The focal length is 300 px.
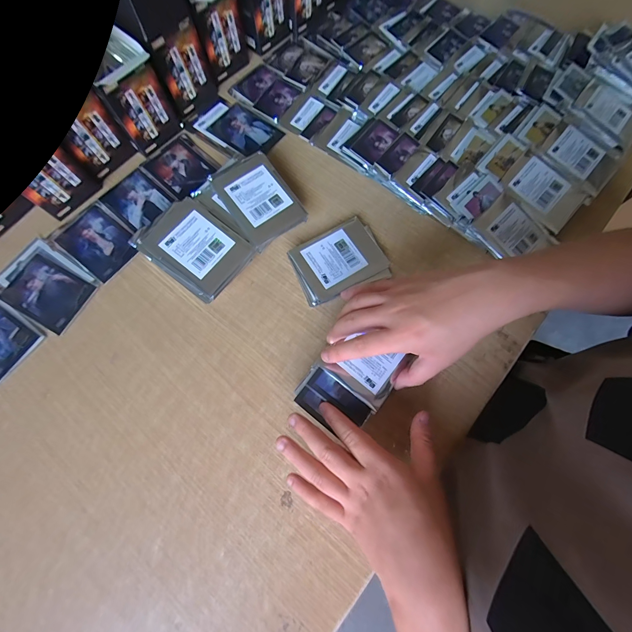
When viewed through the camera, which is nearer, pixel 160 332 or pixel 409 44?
pixel 160 332

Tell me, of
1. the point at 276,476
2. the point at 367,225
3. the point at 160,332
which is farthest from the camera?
the point at 367,225

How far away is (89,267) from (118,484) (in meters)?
0.26

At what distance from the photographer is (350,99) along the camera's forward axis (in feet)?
1.47

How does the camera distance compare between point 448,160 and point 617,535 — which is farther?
point 448,160

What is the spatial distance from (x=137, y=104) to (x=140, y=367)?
1.073 feet

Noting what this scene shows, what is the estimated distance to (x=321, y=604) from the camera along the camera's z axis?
0.29 meters

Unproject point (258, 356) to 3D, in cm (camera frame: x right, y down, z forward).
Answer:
(-6.8, 4.9, 36.1)

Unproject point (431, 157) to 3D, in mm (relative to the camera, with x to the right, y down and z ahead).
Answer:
(161, -220, 418)

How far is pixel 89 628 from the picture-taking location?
28.7 cm

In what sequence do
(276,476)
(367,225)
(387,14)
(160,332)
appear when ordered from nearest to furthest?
(276,476) → (160,332) → (367,225) → (387,14)

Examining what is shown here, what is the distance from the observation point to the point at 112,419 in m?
0.34

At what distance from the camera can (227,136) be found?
44.8cm

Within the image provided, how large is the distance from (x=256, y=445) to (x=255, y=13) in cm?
59.8

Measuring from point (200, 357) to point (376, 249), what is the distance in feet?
0.84

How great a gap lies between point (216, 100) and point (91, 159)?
20.4 centimetres

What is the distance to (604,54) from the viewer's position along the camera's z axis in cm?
45.8

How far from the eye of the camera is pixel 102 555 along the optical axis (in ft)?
1.00

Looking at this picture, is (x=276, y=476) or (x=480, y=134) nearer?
(x=276, y=476)

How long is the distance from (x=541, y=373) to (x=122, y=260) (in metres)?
0.52

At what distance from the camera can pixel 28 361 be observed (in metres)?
0.36

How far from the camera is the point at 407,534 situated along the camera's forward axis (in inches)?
9.05

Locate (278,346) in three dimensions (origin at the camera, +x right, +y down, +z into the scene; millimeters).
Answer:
(-45, 37, 364)
